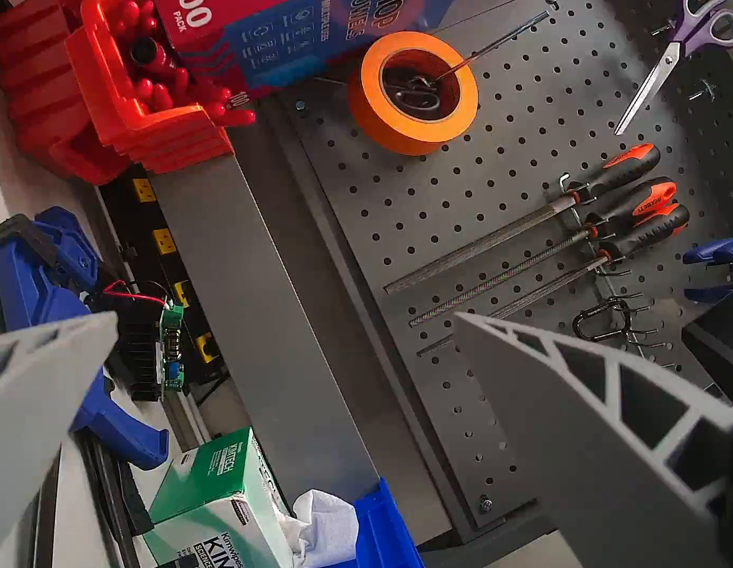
- If I'm looking through this camera, how far away is the point at x=530, y=536 (centimetres)?
= 52.1
- Which is the more faraway one, the point at x=715, y=142 or the point at x=567, y=410?
= point at x=715, y=142
- Can you tell how far the point at x=314, y=282 is from the camera (centimetres)?
= 50.6
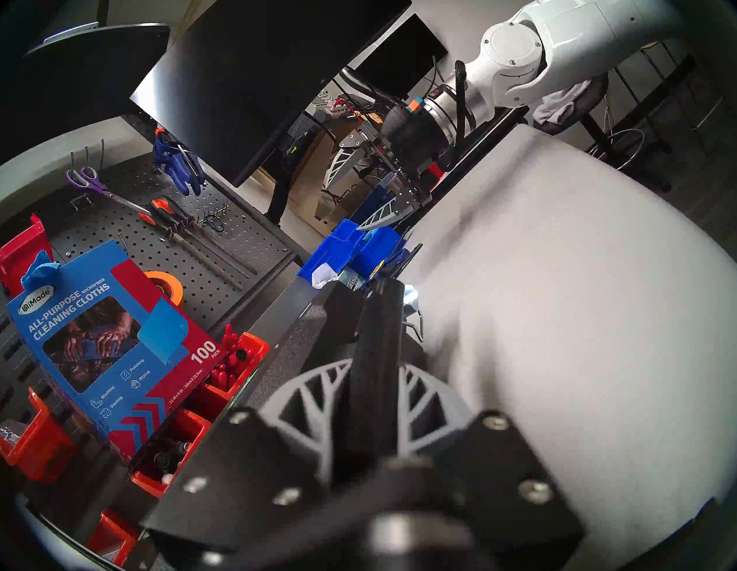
- If I'm looking through this camera, how far away is the point at x=98, y=355 (centimetres)?
= 27.1
- Which is the more faraway one, the point at x=210, y=216 or the point at x=564, y=171?
= point at x=210, y=216
- Can you tell how far the point at x=351, y=149 is from the camera (centimetres)?
= 39.5
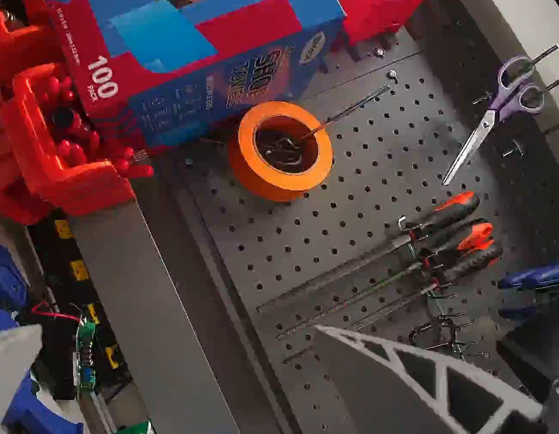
- If I'm looking through this camera, how far away is the point at x=110, y=299 (centimetres)?
= 42.8
- Which is the more faraway one, the point at x=174, y=16 or the point at x=477, y=114?
= point at x=477, y=114
- Can you tell how far the point at x=198, y=375 is from the camera (centimetres)?
= 43.4
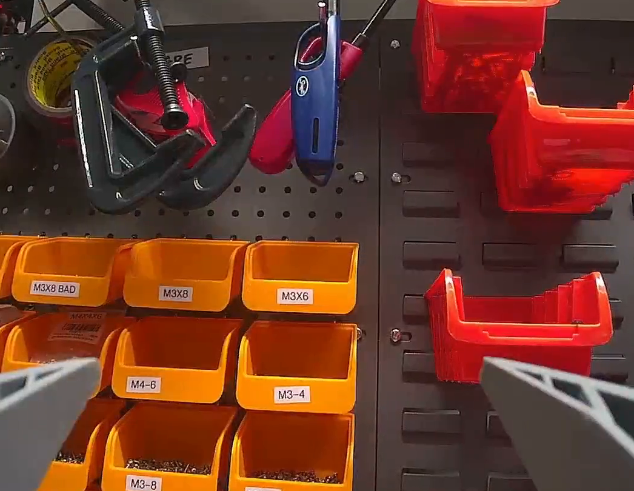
- If I'm looking through this camera, how far away is the point at x=139, y=66 (centimetres)?
= 49.7
- Which is the more faraway one, the point at x=362, y=91 or the point at x=339, y=42?
= point at x=362, y=91
- Can you tell how far the point at x=626, y=56 is from the camera (centimetres)?
= 59.2
